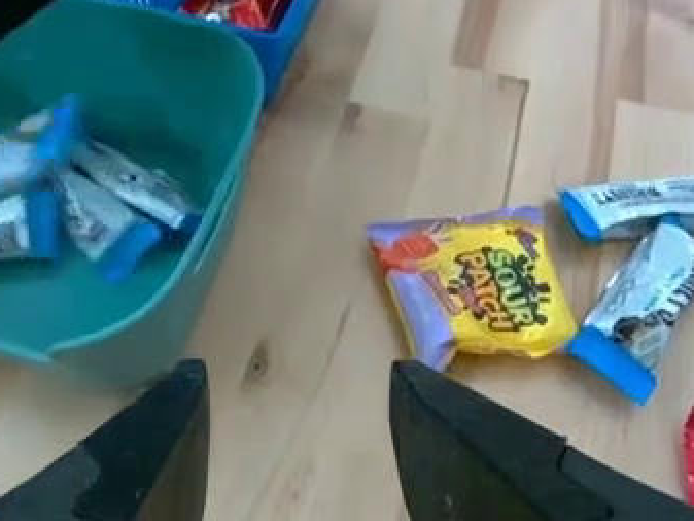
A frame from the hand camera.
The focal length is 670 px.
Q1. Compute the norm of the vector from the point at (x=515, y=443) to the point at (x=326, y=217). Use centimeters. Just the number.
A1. 23.8

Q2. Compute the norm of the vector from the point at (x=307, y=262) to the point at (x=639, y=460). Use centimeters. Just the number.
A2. 14.9

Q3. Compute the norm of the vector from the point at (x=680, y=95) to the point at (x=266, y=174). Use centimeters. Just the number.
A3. 21.8

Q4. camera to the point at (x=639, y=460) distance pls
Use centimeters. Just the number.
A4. 26.6

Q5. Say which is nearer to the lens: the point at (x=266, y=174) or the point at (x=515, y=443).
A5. point at (x=515, y=443)

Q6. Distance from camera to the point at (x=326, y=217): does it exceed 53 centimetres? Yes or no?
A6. No

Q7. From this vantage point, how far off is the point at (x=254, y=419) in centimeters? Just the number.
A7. 25.8

